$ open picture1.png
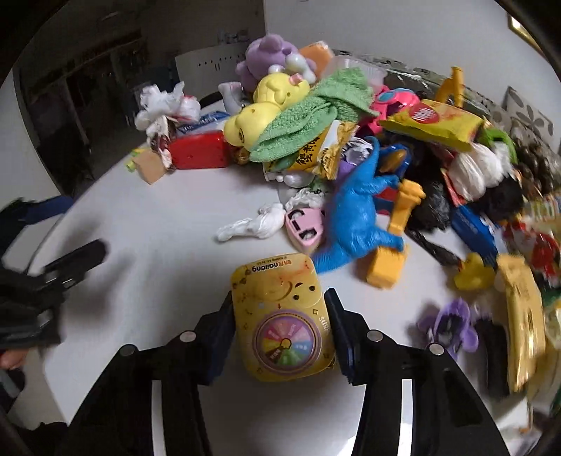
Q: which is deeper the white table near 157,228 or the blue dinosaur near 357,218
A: The white table
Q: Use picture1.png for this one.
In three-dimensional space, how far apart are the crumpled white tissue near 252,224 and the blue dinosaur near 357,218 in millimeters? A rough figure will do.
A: 71 mm
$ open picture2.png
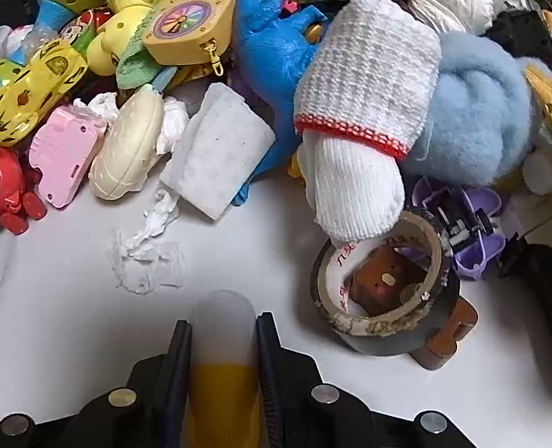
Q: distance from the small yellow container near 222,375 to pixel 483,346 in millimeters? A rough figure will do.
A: 94 mm
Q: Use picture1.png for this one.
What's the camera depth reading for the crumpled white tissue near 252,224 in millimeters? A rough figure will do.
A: 151 mm
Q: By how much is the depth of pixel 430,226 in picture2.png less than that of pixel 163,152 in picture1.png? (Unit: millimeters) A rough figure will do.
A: 104 mm
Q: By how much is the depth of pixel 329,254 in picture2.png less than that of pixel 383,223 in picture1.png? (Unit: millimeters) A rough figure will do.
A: 43 mm
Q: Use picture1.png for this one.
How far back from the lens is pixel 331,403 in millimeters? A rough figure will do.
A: 95 mm
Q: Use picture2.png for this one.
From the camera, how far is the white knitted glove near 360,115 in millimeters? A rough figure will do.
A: 103 mm
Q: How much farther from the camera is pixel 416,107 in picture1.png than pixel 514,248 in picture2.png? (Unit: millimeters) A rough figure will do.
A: 24 mm
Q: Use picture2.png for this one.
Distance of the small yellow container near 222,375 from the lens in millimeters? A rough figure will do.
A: 97 mm
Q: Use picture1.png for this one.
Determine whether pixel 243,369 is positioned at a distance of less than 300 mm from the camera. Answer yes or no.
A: Yes
